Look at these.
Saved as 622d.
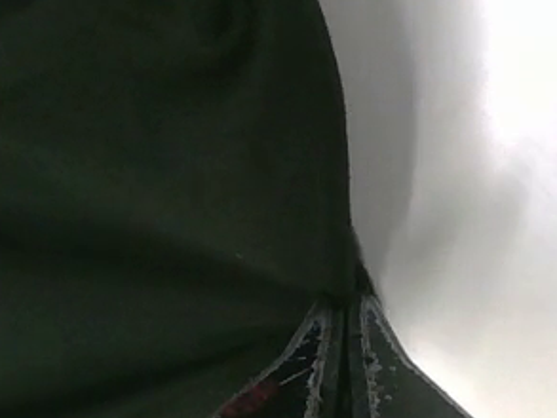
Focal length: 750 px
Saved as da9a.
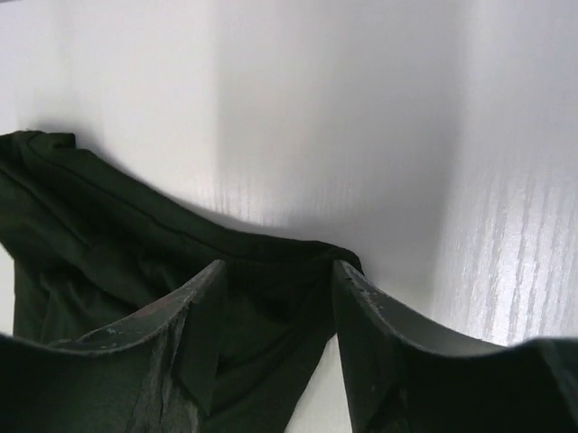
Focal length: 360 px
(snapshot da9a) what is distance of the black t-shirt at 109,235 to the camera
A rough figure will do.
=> 192 millimeters.
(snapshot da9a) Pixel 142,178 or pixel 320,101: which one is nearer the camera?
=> Pixel 320,101.
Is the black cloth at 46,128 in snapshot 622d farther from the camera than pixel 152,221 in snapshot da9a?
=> No.
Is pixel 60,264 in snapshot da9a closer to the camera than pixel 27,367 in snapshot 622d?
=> No.
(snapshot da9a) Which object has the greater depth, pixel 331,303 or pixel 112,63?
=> Pixel 112,63.
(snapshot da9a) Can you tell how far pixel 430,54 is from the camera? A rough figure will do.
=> 130 millimeters.
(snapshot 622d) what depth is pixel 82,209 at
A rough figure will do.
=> 137 millimeters.
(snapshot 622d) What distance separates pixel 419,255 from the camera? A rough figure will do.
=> 144 millimeters.
